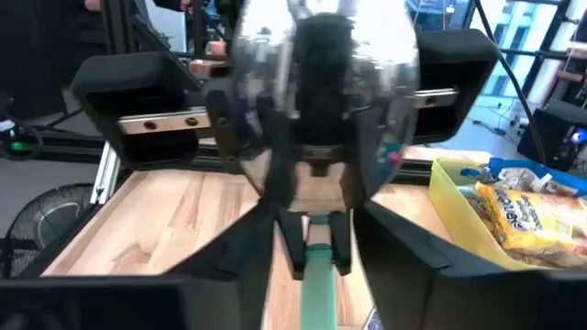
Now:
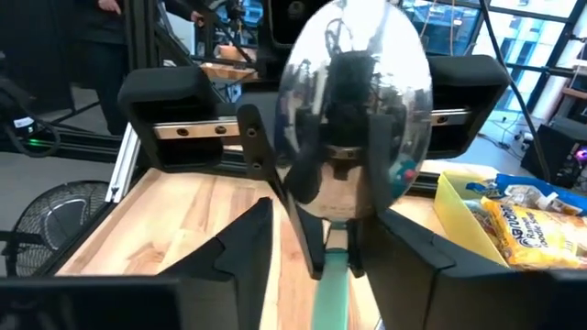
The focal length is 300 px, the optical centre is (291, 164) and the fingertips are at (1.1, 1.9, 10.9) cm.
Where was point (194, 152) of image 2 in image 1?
[167, 147]
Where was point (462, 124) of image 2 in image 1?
[451, 105]
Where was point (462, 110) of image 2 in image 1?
[451, 90]
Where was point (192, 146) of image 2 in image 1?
[164, 141]
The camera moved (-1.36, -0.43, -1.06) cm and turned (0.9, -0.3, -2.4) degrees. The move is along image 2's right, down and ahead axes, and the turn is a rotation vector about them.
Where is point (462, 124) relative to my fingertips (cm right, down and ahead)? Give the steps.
In image 1: (451, 105)
Lens distortion: small
With the camera's turn undone = (451, 105) rotated by (-0.9, 0.3, 2.4) degrees = (455, 116)
Disparity in y = 116 - 124 = -8 px, too small to triangulate
Depth by eye ≈ 16.8 cm
Right of the camera = (x - centre x) · depth / focal length = (462 - 291) · 16.8 / 300 = 9.6 cm
Down from the camera = (y - centre y) · depth / focal length = (124 - 164) · 16.8 / 300 = -2.2 cm
From the fingertips = (right, down, depth) - fingertips = (9.6, -2.2, 16.8) - (1.1, 1.9, 10.9) = (8.5, -4.1, 5.9) cm
Between the fingers? no
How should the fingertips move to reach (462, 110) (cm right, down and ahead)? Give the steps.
In image 1: (451, 90)
Lens distortion: small
With the camera's turn undone = (451, 90) rotated by (-0.9, 0.3, 2.4) degrees = (455, 102)
Disparity in y = 102 - 110 = -8 px, too small to triangulate
Depth by eye ≈ 15.7 cm
Right of the camera ≈ 9.1 cm
Down from the camera ≈ -2.8 cm
From the fingertips = (right, down, depth) - fingertips = (9.1, -2.8, 15.7) - (1.1, 1.9, 10.9) = (8.0, -4.7, 4.8) cm
Between the fingers? no
